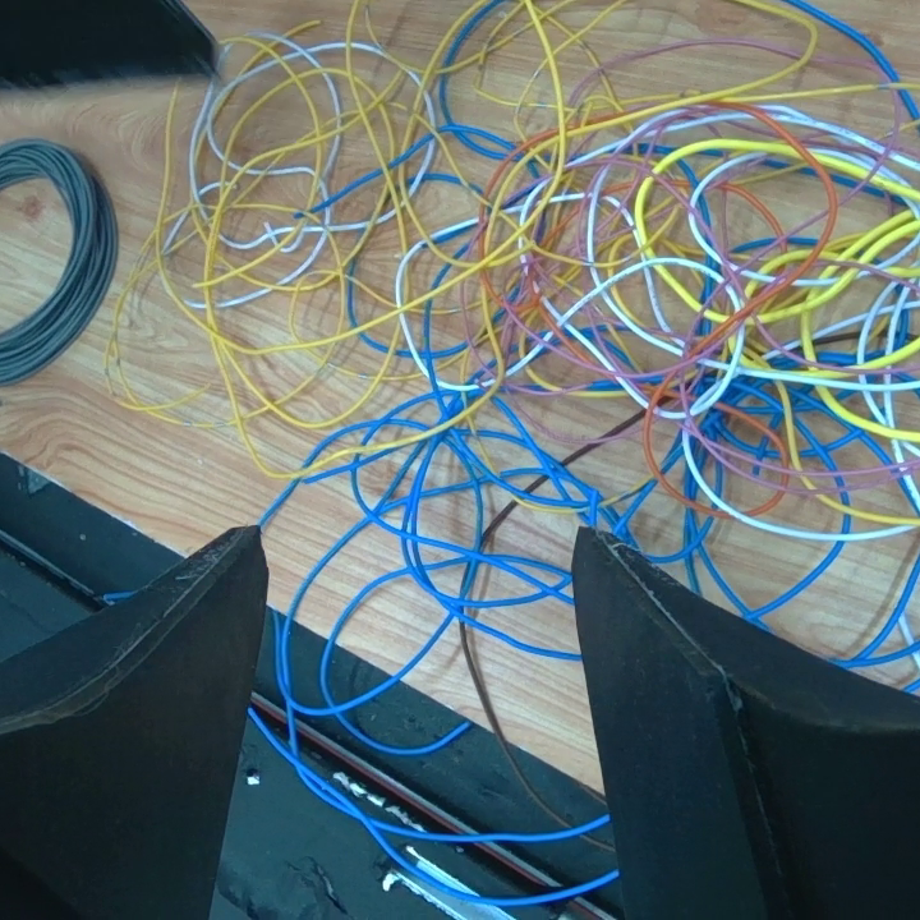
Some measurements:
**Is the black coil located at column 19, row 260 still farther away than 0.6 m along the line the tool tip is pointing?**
no

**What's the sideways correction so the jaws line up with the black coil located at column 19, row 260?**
left by 19.9 cm

